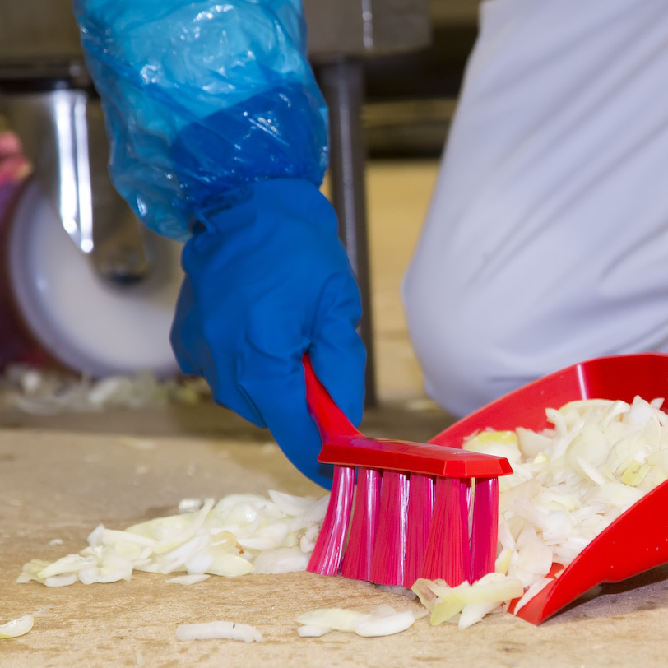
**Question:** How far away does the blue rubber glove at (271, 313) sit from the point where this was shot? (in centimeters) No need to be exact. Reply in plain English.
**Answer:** Along the camera's viewing axis, the blue rubber glove at (271, 313) is 108 centimeters out.

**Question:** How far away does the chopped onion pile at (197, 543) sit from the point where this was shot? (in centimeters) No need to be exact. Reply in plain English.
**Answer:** Along the camera's viewing axis, the chopped onion pile at (197, 543) is 108 centimeters out.

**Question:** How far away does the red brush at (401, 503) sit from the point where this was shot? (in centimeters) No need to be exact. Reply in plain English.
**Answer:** Along the camera's viewing axis, the red brush at (401, 503) is 101 centimeters out.

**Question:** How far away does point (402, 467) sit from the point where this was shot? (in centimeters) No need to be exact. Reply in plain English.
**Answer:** Along the camera's viewing axis, point (402, 467) is 99 centimeters out.

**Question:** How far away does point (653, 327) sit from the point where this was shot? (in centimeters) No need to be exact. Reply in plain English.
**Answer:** Along the camera's viewing axis, point (653, 327) is 137 centimeters out.

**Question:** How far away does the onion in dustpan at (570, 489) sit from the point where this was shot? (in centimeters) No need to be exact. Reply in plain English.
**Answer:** Along the camera's viewing axis, the onion in dustpan at (570, 489) is 104 centimeters out.

